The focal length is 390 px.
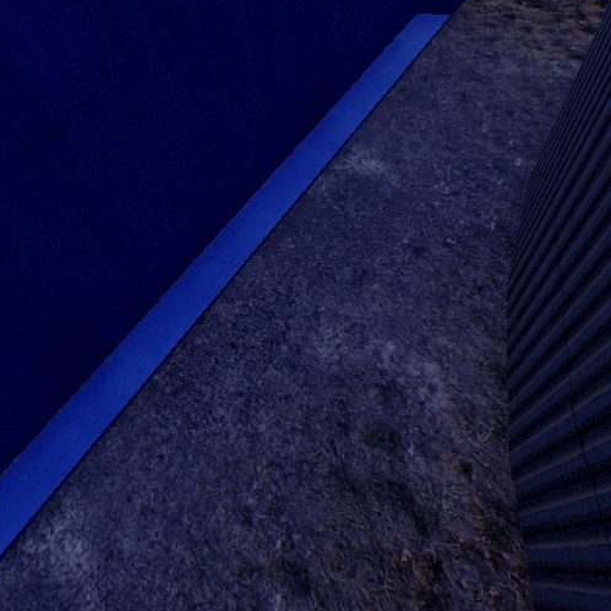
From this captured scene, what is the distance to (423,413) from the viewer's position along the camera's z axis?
10.1 feet

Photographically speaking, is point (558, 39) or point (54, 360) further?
point (558, 39)

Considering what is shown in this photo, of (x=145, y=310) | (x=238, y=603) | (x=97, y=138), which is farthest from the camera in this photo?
(x=145, y=310)

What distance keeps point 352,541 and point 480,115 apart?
4.85m

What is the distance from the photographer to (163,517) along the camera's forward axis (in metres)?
2.81

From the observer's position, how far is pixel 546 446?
229 centimetres

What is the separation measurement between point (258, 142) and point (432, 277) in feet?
7.60

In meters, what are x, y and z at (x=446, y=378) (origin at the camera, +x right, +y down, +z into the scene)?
(1.11, 0.59, 3.20)

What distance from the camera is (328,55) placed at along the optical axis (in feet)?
15.7

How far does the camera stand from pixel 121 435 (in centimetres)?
318

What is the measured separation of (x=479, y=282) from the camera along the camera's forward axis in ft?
12.0

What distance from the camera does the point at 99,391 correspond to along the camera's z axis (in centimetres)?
338

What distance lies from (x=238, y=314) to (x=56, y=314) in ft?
5.02

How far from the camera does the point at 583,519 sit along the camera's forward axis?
6.30ft

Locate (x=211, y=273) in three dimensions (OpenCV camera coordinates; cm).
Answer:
(-99, -32, 400)

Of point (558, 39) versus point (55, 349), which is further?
point (558, 39)

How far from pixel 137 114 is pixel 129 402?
7.68ft

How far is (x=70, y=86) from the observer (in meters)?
2.41

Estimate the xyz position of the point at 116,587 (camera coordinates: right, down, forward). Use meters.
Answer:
(-1.32, 1.97, 2.59)

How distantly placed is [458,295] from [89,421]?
3418 millimetres

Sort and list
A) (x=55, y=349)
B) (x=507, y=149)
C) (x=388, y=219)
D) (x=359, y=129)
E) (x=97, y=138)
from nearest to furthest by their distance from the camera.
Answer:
(x=97, y=138), (x=55, y=349), (x=388, y=219), (x=507, y=149), (x=359, y=129)

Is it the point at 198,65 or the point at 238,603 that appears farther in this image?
the point at 198,65

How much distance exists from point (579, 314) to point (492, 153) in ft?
10.00
